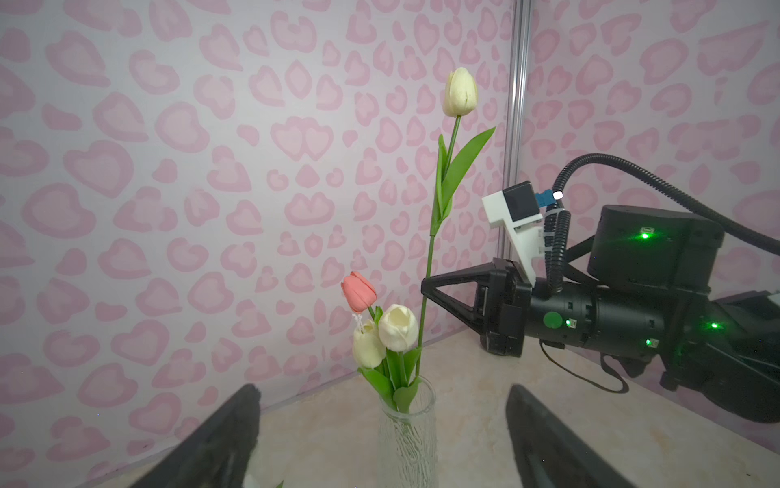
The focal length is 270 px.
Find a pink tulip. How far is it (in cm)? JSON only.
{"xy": [358, 290], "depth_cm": 32.8}
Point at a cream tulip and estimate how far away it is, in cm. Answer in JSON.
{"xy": [461, 83], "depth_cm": 27.7}
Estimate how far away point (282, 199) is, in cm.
53.2
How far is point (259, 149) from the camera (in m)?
0.499
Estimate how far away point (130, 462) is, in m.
0.471
